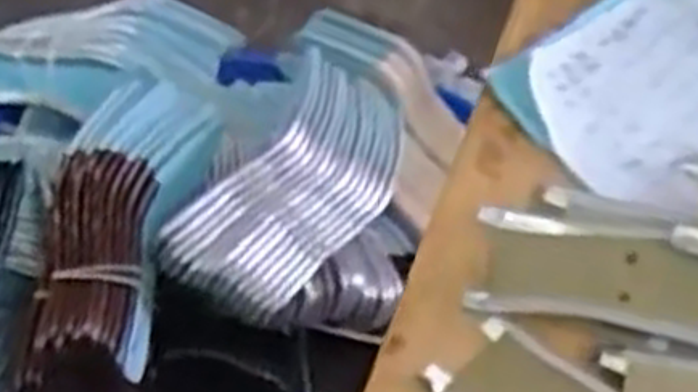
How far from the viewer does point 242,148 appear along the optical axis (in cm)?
103.9

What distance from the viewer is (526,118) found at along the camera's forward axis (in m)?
0.549

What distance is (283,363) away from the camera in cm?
97.8

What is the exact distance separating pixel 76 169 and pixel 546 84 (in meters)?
0.502

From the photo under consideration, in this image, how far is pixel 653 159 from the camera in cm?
55.0

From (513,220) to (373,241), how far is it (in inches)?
22.10

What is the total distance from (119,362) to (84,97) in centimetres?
33.3

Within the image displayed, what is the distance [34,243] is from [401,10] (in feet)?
2.358

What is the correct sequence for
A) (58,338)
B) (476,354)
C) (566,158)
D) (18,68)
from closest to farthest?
(476,354), (566,158), (58,338), (18,68)

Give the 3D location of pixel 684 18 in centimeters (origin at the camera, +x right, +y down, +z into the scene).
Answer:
(16.2, -8.6, 59.4)

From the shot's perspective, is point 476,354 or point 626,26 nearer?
point 476,354

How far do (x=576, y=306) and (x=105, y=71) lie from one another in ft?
2.481

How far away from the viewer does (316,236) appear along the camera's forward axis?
950 mm

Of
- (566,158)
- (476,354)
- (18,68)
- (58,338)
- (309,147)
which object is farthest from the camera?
(18,68)

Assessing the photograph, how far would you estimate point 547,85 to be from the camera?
1.800 feet

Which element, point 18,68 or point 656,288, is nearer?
point 656,288

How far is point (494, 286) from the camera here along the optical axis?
19.13 inches

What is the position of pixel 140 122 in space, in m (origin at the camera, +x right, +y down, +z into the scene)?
(-0.180, -0.063, 1.027)

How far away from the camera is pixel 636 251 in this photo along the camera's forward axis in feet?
1.580

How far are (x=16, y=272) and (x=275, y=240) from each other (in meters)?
0.256

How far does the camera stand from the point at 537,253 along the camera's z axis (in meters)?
0.492

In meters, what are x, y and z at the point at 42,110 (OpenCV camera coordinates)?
(-0.303, -0.085, 1.170)

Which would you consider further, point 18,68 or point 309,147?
point 18,68
